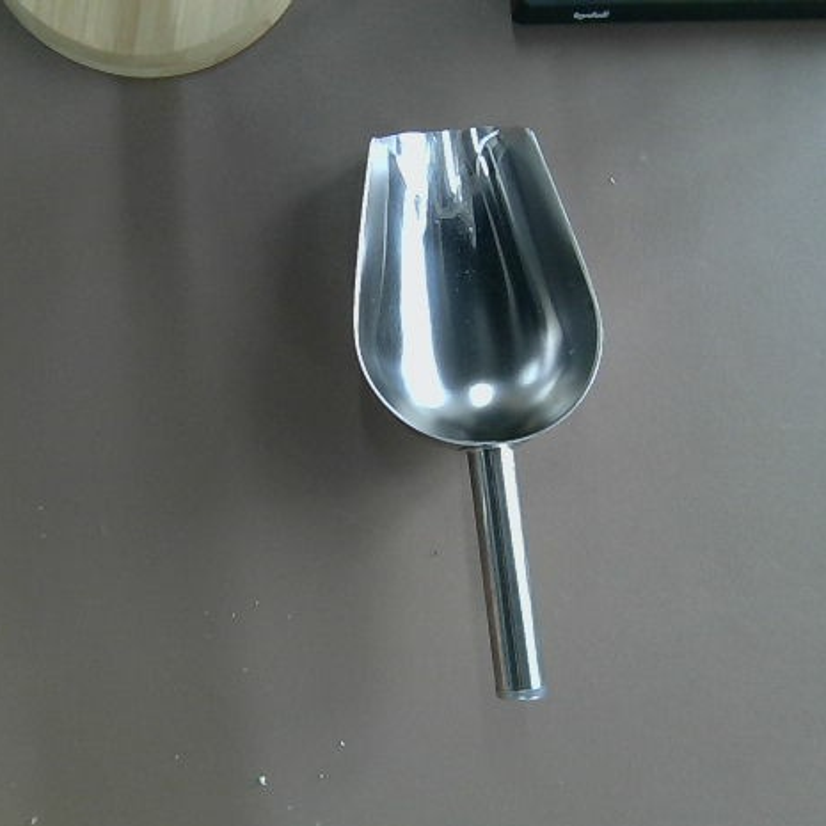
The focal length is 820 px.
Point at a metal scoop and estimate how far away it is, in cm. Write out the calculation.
Pixel: (475, 301)
Edge pixels: (461, 130), (509, 697)
Span in the image = sqrt((509 - 461)**2 + (697 - 130)**2) = 569 px
Physical span ~ 23.2 cm
Distance from the camera = focal length * physical span / span in the image = 820 * 23.2 / 569 = 33.4 cm
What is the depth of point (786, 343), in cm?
36.4
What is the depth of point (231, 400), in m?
0.36
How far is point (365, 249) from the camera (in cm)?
32.9
